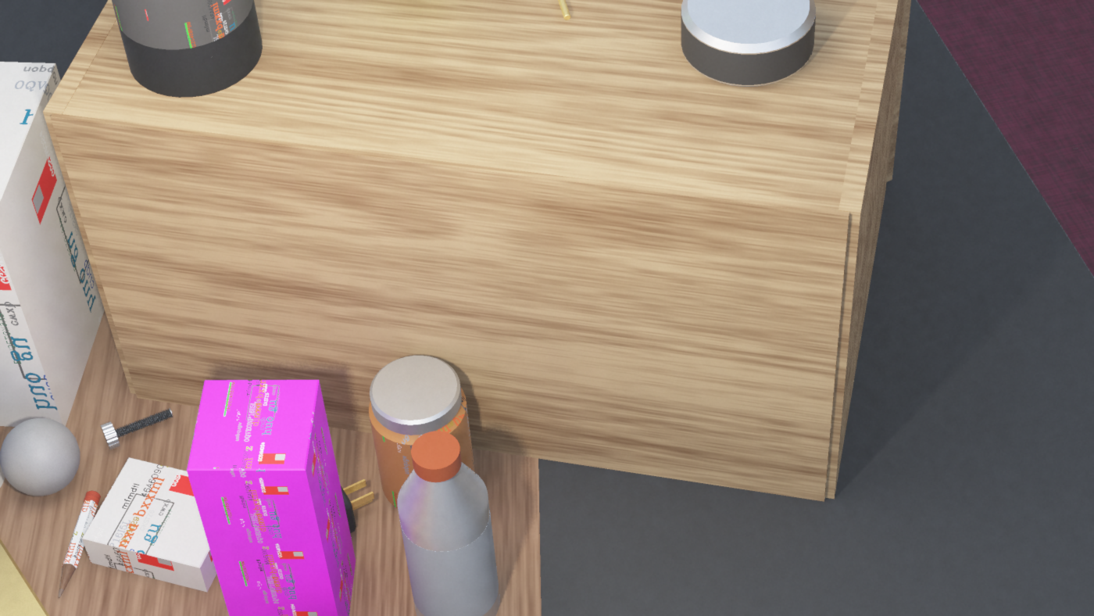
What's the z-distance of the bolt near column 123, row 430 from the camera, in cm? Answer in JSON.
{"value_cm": 145}
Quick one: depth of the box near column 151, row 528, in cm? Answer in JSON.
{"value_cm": 137}
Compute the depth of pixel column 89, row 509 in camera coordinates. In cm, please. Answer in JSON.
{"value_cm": 141}
